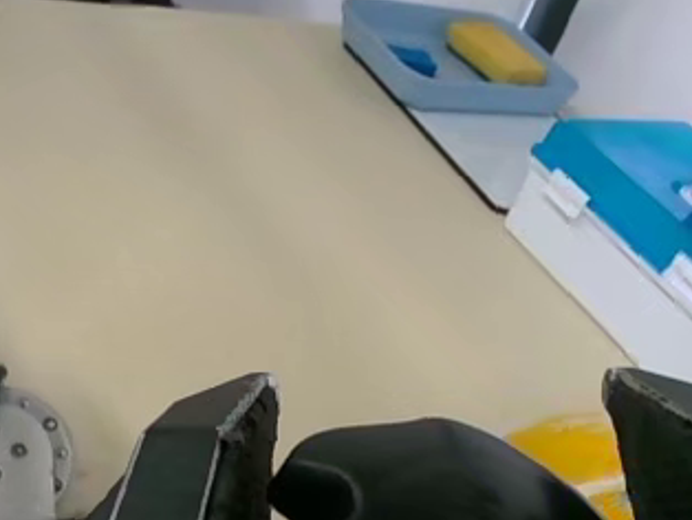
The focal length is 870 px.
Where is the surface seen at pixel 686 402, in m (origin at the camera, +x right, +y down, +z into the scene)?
(0.032, 0.013, 0.080)

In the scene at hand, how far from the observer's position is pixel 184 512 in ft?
0.219

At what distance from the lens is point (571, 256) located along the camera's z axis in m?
0.667

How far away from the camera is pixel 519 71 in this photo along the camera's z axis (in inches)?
36.54

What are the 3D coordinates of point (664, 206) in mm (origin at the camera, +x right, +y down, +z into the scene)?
(225, -38, 610)

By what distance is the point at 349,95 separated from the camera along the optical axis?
2.766ft

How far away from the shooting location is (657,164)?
678mm

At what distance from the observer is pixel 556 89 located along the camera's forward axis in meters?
0.922

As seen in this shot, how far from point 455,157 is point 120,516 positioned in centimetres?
75.1

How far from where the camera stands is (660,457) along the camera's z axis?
8.1cm

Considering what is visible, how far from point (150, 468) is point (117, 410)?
0.392m

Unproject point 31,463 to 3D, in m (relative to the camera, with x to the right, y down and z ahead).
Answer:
(-0.113, 0.073, 0.302)

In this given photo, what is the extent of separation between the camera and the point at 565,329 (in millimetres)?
639

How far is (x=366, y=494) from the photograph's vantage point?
7.7 centimetres
